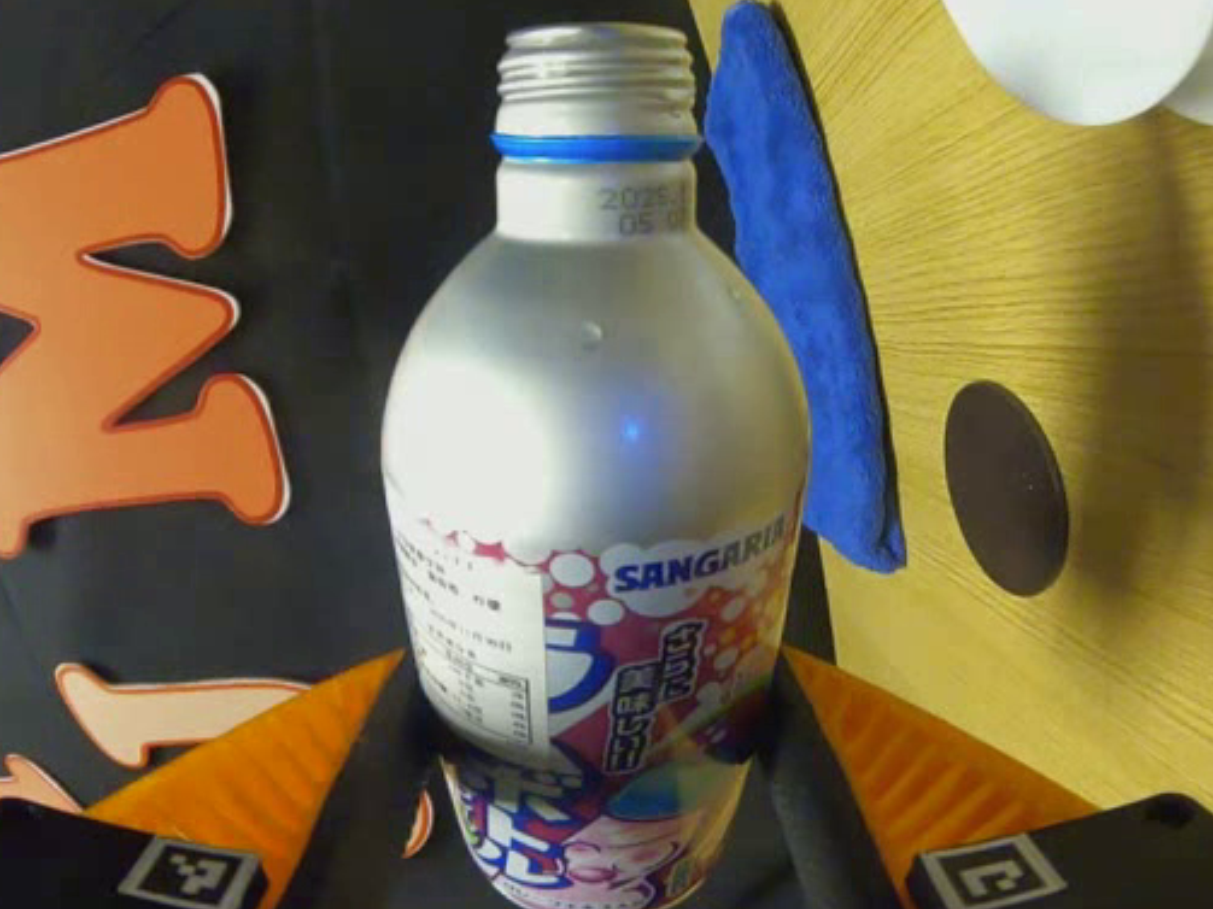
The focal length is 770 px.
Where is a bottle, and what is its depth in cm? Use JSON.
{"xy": [596, 394], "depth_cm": 8.8}
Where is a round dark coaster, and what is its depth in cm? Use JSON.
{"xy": [1004, 478], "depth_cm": 25.5}
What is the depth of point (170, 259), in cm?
49.2
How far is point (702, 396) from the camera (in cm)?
9.1
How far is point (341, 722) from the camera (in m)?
0.110
